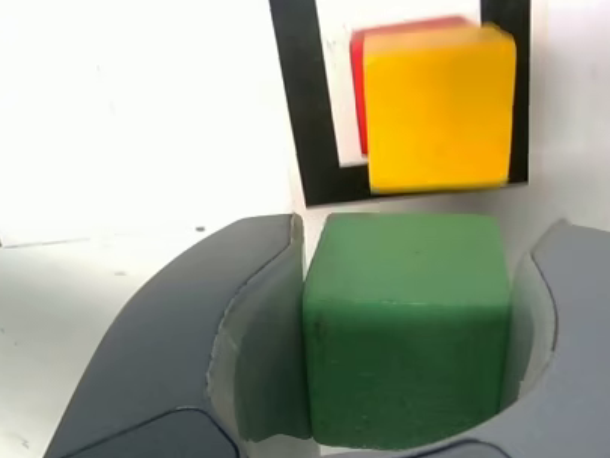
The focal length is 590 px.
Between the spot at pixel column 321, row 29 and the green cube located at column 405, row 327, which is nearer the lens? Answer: the green cube located at column 405, row 327
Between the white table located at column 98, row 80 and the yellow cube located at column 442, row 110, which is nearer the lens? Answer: the yellow cube
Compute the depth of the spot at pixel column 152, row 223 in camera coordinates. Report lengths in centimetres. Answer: approx. 28.5 centimetres
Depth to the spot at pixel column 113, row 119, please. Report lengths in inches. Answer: approx. 10.4 inches
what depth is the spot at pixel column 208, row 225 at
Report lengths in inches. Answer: approx. 11.1 inches
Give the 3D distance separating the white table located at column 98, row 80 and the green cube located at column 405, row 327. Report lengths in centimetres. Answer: approx. 20.1 centimetres
